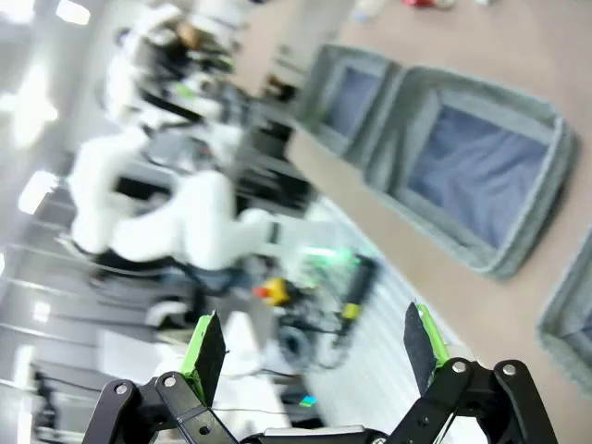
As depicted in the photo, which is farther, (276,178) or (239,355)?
(276,178)

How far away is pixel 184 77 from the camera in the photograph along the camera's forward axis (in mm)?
541

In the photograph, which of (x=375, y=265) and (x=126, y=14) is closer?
(x=375, y=265)

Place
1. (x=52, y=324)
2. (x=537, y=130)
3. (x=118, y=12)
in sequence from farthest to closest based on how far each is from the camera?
1. (x=118, y=12)
2. (x=52, y=324)
3. (x=537, y=130)

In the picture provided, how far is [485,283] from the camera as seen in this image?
40.2 centimetres

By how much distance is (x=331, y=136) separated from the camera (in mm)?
775

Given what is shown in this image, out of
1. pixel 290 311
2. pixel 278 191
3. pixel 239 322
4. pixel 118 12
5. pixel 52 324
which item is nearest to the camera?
pixel 290 311

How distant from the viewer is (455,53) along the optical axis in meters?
0.495

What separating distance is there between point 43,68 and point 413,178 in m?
3.915

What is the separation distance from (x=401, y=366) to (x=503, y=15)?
71.0 cm

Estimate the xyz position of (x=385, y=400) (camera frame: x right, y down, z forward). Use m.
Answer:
(0.202, 0.378, 0.672)

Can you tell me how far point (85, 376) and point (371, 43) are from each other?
361.2 centimetres

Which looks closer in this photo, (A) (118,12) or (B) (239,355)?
(B) (239,355)

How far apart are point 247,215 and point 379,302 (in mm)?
385

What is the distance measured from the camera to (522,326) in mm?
340

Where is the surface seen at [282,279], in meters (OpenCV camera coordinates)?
(-0.039, 0.158, 1.075)

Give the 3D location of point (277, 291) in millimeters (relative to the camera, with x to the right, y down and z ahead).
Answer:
(-53, 196, 1066)

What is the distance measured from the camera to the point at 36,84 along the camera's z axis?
2.547 m

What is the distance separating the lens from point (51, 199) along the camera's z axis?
3.574 meters

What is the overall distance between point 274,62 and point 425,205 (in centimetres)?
142.8

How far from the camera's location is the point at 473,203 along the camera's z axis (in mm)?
438

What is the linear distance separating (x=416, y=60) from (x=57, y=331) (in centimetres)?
383.2

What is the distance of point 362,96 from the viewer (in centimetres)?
70.6
